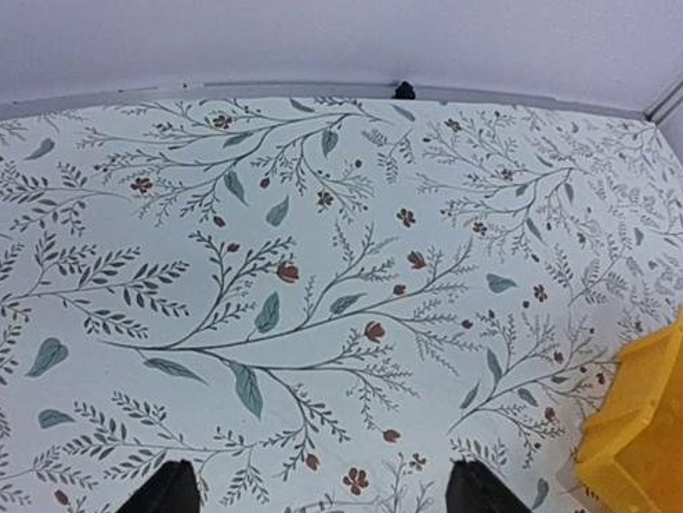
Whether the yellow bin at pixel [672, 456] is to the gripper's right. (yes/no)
Yes
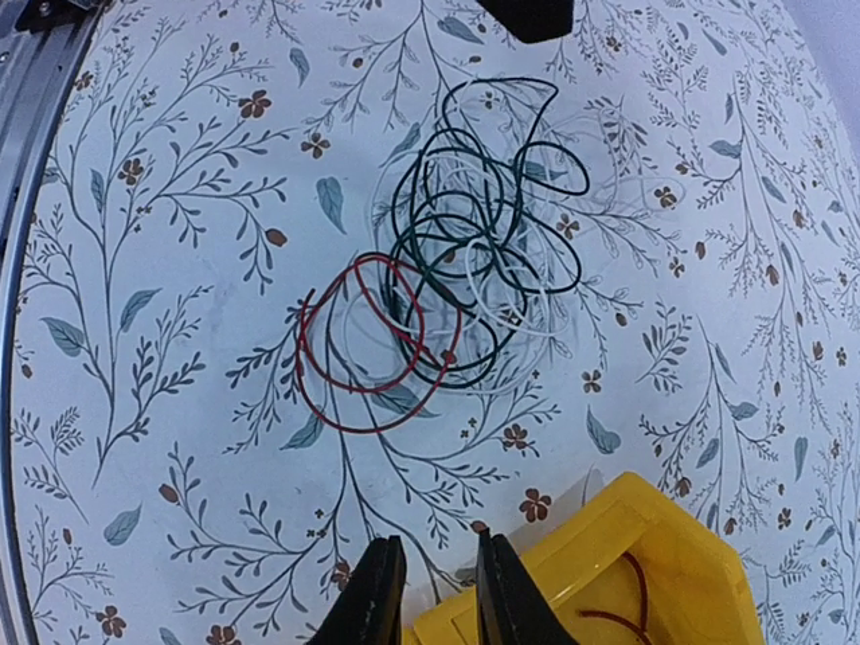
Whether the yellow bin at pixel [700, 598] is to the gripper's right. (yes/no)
Yes
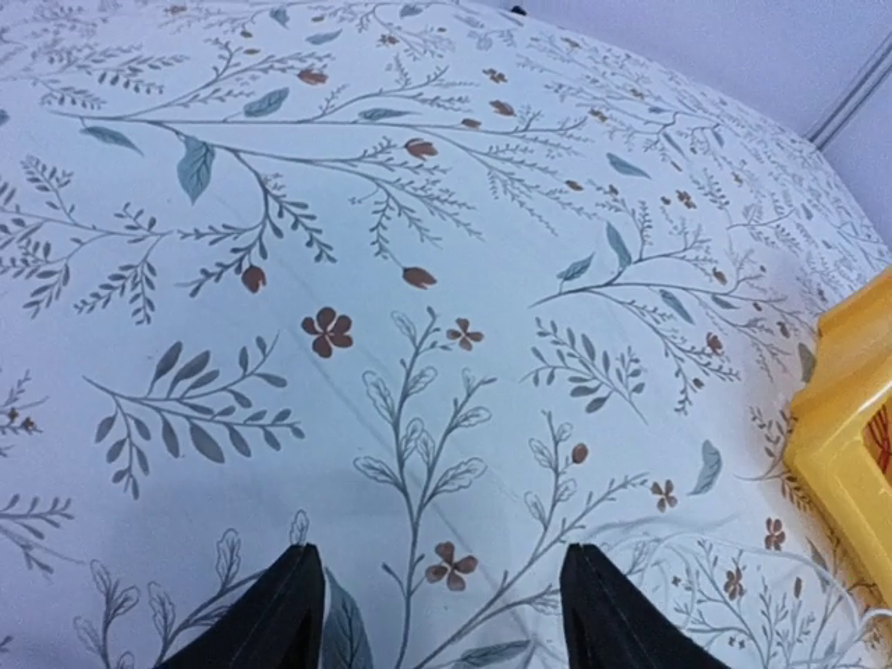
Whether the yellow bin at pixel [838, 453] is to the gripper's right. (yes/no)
Yes
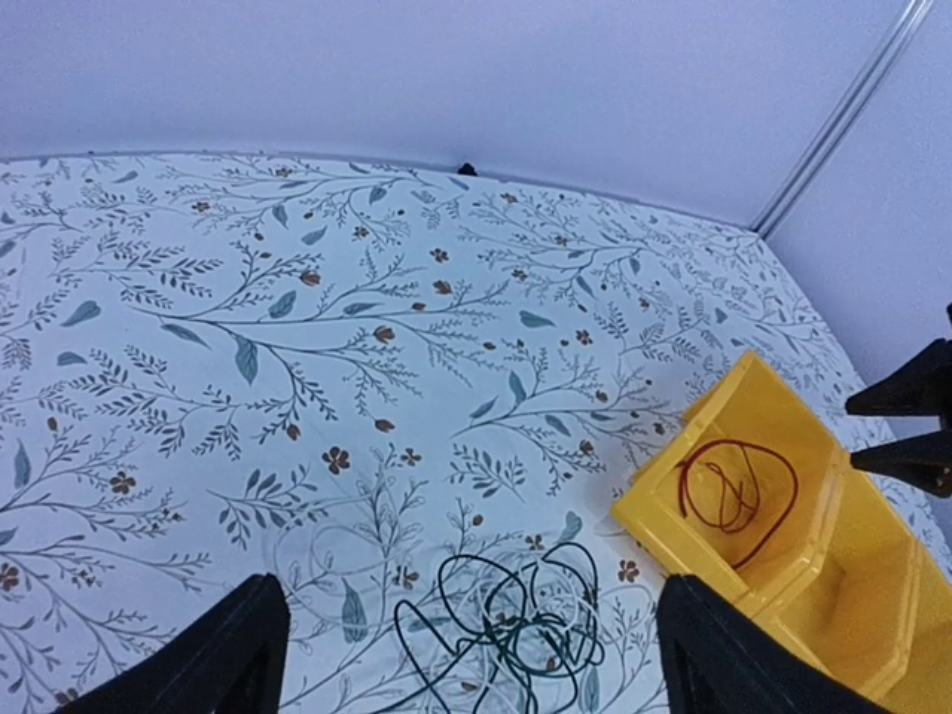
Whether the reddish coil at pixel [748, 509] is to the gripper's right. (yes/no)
Yes
